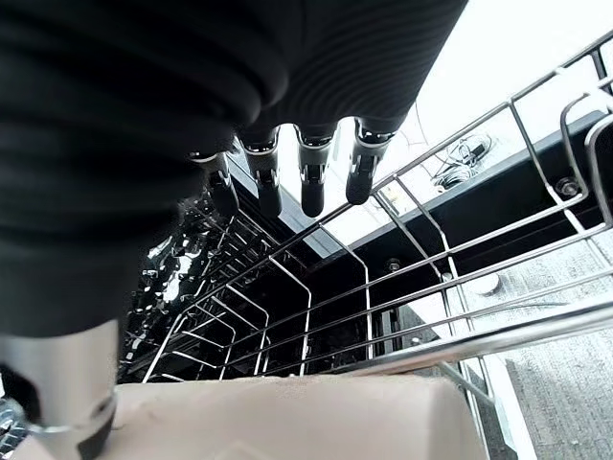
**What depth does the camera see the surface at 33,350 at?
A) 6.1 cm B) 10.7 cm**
A

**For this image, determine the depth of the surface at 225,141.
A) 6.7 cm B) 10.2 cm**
A

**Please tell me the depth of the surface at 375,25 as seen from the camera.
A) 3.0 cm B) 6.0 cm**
B

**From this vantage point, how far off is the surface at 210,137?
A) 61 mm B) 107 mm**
A

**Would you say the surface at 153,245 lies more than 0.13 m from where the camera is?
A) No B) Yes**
A

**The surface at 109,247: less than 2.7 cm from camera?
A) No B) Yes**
A

